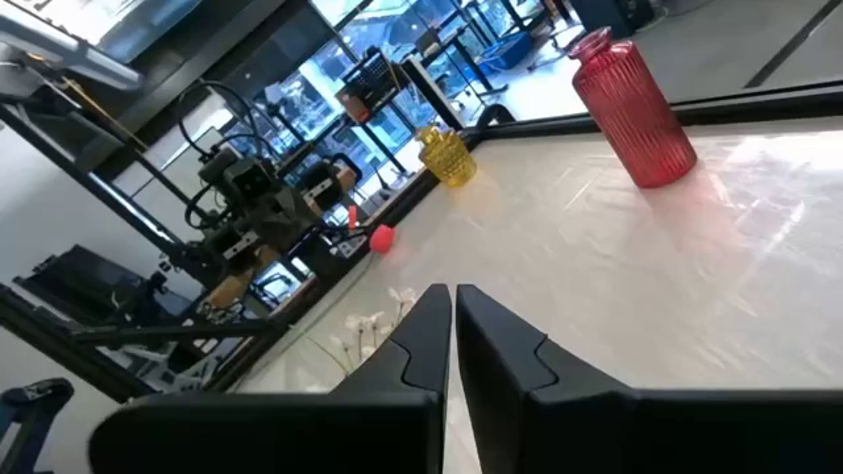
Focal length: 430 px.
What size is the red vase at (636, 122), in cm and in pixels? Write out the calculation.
True span ~ 13.5 cm
Edge pixels: (587, 36), (671, 182)
Apparent span = sqrt((671 - 587)**2 + (182 - 36)**2) = 168 px
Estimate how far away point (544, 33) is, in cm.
507.4
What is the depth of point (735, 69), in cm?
195.0
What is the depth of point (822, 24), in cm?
179.7
